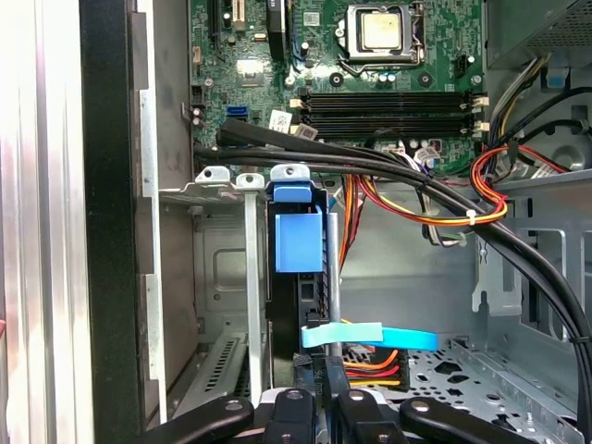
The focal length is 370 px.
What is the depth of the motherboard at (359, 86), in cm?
30.6
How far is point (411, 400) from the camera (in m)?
0.11
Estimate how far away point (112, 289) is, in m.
0.14
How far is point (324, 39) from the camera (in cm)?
30.1
